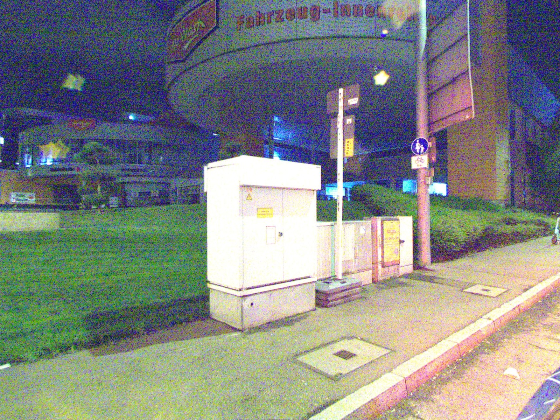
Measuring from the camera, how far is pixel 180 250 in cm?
690

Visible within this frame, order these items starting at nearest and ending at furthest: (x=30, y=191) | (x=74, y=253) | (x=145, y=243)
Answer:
(x=74, y=253) < (x=145, y=243) < (x=30, y=191)

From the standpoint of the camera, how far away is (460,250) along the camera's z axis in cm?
1036

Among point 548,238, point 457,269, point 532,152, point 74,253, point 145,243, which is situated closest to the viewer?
point 74,253

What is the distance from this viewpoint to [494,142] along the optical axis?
23.9 meters

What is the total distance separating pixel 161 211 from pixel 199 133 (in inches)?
1725

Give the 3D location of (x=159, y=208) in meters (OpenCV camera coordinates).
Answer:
(-4.40, -0.07, 12.68)

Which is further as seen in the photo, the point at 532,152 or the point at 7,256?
the point at 532,152

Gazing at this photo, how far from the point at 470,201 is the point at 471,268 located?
1481 cm

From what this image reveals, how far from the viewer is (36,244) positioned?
5745 millimetres

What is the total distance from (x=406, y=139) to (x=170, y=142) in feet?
113

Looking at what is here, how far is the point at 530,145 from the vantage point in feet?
115

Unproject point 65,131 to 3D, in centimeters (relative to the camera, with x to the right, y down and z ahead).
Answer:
(-2949, -1047, 4765)

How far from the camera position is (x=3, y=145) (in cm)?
5283

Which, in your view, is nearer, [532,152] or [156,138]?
[532,152]

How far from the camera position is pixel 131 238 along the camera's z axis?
23.5ft

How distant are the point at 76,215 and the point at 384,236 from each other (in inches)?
396

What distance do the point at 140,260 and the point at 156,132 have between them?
4753 centimetres

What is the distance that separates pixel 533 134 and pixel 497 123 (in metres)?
19.2

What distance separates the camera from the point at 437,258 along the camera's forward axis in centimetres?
890

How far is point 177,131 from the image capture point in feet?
167

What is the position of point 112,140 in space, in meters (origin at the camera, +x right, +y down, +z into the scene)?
(-25.64, -10.21, 53.04)

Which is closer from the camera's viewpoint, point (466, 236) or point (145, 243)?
point (145, 243)
